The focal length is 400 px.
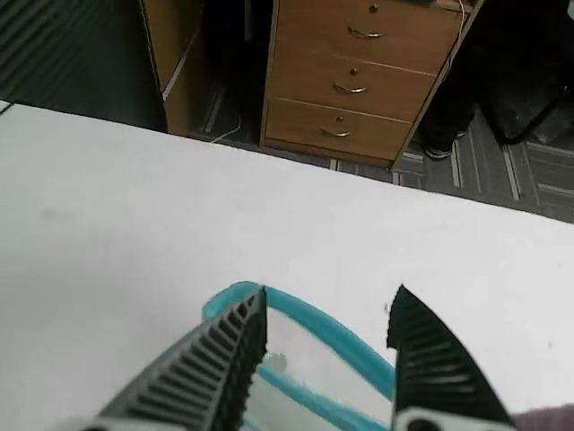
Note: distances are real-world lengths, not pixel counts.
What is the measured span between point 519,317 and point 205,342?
1.373ft

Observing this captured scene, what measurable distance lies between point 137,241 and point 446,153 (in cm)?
145.8

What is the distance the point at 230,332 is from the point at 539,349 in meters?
0.410

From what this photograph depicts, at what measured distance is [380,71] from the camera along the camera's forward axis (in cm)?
123.9

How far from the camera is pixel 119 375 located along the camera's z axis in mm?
356

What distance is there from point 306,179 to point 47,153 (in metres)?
0.312

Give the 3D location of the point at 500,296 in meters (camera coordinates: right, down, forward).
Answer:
(0.226, 0.083, 0.431)

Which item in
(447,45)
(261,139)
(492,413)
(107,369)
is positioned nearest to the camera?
(492,413)

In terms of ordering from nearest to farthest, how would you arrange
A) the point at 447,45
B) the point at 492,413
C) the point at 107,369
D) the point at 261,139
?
1. the point at 492,413
2. the point at 107,369
3. the point at 447,45
4. the point at 261,139

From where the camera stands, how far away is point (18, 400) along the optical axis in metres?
0.339

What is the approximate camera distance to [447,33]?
1.114 meters

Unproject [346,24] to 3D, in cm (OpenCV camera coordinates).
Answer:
(16.7, -53.8, 113.5)

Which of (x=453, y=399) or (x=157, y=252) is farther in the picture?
(x=157, y=252)

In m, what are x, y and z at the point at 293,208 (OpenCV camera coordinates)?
(0.008, -0.011, 0.469)

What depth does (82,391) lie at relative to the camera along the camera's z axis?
347 mm

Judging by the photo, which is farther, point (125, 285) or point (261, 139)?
point (261, 139)

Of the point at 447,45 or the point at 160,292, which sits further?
the point at 447,45

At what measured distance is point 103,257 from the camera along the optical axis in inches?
16.38

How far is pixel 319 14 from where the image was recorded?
1123 millimetres

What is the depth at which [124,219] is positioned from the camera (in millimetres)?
443

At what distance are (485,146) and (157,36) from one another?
135.8cm

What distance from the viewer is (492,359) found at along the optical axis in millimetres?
394

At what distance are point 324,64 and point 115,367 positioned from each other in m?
1.107
